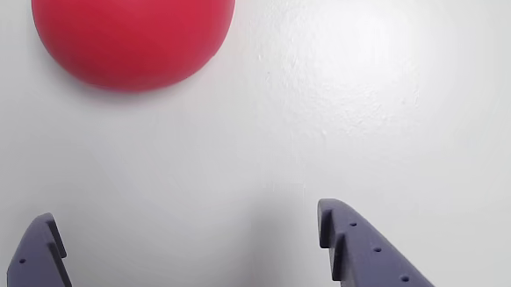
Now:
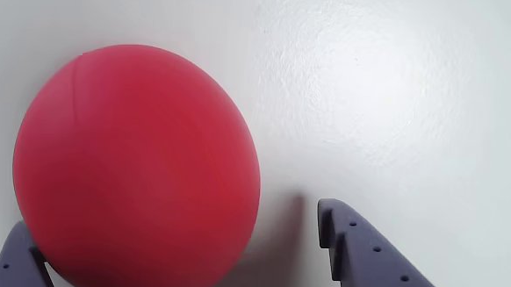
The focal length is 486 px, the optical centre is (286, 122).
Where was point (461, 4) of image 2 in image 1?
out of view
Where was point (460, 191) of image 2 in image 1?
[424, 27]
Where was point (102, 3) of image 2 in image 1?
out of view
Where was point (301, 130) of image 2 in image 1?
out of view
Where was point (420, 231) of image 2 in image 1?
[390, 59]
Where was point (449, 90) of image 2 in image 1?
out of view
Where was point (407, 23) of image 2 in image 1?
out of view
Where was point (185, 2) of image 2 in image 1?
out of view
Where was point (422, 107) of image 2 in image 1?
out of view
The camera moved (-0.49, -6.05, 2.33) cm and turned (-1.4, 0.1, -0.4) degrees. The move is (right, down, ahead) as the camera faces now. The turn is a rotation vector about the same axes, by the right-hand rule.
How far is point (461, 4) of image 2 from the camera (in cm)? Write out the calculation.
Same point in image 1: out of view, so can't triangulate
Depth ≈ 14.3 cm
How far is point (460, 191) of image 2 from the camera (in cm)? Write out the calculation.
Same point in image 1: (424, 27)
Lens distortion: too large to triangulate
Depth ≈ 14.4 cm
